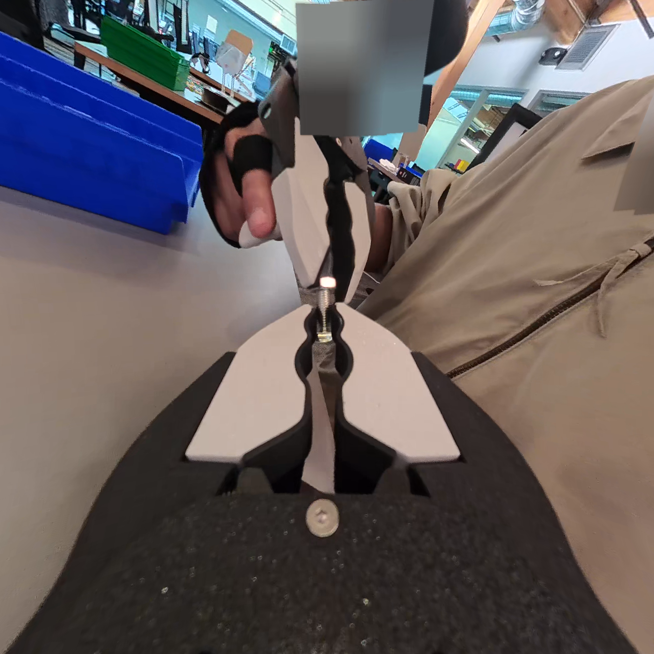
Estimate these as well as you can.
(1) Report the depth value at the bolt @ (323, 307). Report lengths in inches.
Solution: 5.2 inches
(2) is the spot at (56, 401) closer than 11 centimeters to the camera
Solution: no
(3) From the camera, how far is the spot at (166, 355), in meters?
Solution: 0.229 meters
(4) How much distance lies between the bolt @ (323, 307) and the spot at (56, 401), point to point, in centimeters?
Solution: 18.1 centimeters
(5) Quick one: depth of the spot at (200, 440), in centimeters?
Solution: 6.6 centimeters
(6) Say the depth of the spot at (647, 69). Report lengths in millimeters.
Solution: 2558 millimeters
